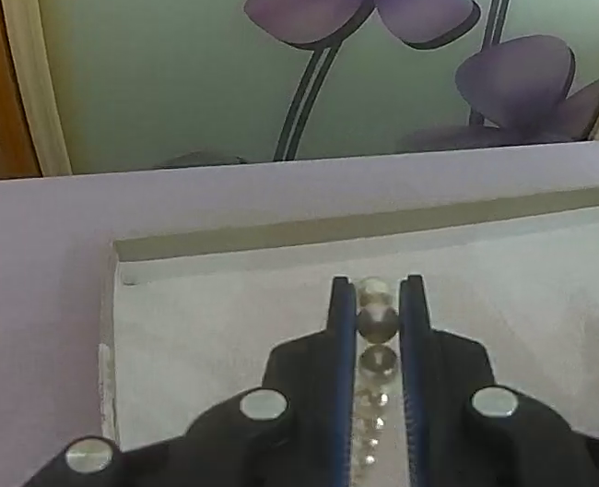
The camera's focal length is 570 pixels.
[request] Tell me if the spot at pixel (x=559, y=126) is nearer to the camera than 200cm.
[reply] Yes.
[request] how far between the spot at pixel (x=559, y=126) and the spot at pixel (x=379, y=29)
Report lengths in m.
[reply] Around 0.376m.
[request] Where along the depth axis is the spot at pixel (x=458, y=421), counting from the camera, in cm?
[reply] Around 7.6cm.
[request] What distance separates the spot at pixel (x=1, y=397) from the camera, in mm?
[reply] Around 207mm.
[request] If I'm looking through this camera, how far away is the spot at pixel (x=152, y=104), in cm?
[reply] Around 65.1cm.
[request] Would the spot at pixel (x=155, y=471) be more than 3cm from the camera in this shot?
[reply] Yes.
